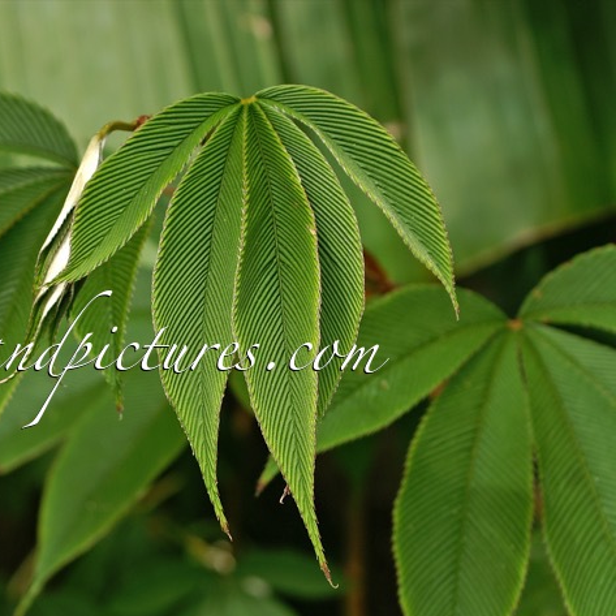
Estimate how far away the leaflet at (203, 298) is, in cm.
67.5
